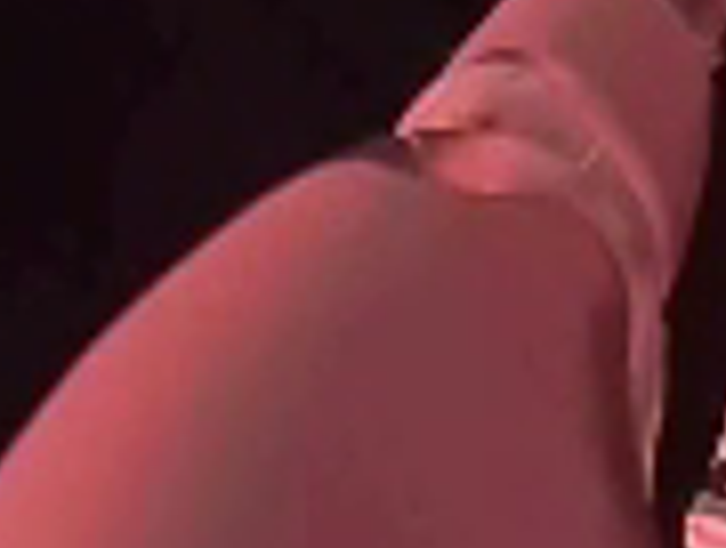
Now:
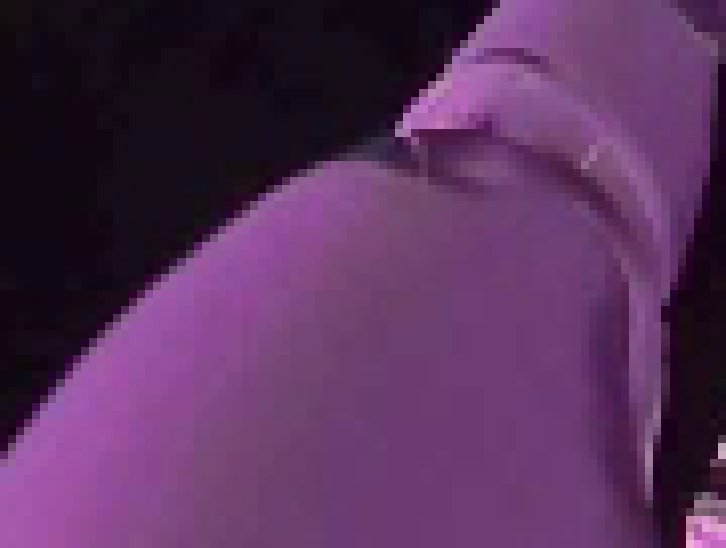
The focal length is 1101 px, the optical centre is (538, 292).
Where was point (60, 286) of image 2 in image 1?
[98, 188]
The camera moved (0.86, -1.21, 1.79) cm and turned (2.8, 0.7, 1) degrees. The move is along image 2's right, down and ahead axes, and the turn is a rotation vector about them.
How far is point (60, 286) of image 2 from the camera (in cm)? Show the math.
Same point in image 1: (98, 188)
Lens distortion: too large to triangulate
Depth ≈ 64.5 cm
